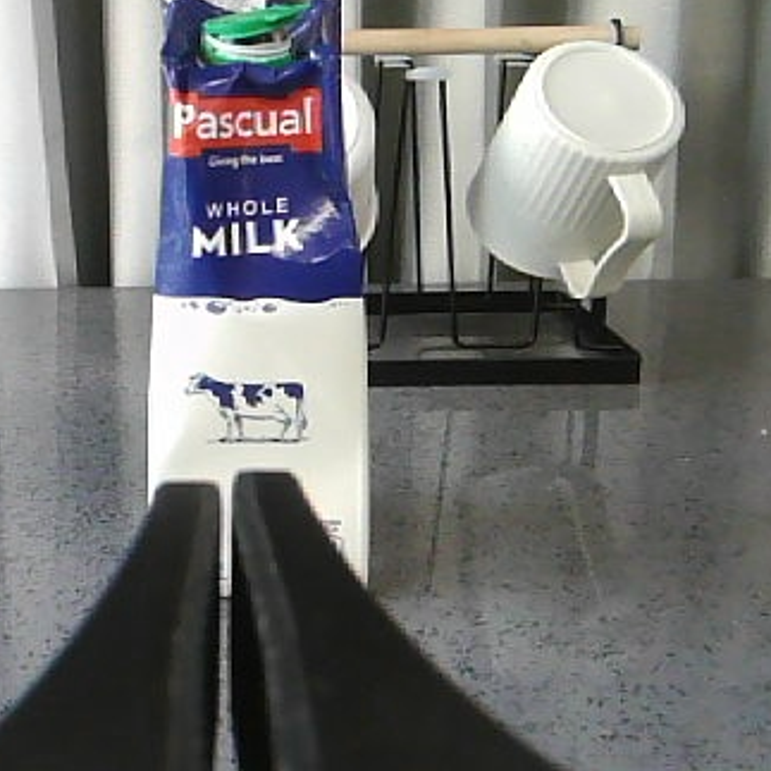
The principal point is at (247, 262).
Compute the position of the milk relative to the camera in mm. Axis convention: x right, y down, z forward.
[1, 8, 360]
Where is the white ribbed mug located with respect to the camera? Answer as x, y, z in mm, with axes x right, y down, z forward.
[151, -44, 535]
